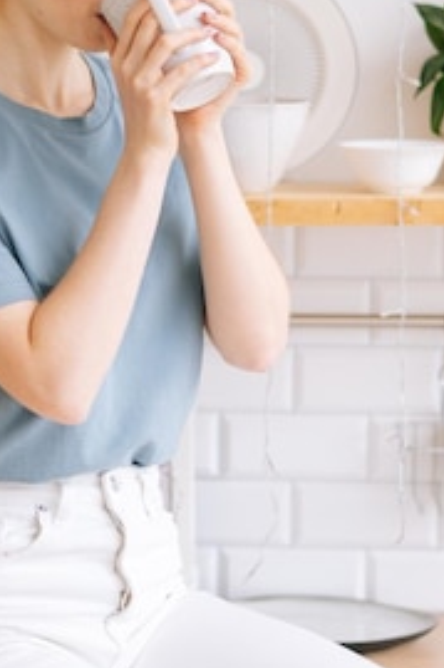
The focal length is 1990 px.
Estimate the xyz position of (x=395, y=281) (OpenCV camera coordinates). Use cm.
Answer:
(21, -6, 240)

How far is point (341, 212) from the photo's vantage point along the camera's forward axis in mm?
2124

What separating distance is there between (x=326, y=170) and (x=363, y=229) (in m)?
0.09

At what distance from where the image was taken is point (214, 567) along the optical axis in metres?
2.41

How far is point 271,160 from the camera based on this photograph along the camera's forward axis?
7.04 ft

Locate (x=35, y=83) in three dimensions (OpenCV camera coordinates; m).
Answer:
(-0.18, -0.24, 1.88)

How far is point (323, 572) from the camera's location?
2415 millimetres

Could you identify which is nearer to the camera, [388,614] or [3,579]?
[3,579]

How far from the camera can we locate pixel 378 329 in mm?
2399

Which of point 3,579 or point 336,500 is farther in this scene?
point 336,500

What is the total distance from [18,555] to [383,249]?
2.51 feet

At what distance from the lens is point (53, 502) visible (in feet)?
5.98

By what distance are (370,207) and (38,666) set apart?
66cm

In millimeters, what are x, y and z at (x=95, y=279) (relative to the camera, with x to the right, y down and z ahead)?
(-111, -48, 1733)

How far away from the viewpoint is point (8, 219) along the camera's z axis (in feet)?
5.94

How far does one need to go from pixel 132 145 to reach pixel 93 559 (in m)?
0.38

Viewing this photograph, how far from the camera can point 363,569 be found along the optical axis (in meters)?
2.42

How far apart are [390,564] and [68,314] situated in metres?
0.82

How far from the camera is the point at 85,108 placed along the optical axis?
6.31 ft

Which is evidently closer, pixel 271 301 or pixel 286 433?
pixel 271 301

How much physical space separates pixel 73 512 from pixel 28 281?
215 mm
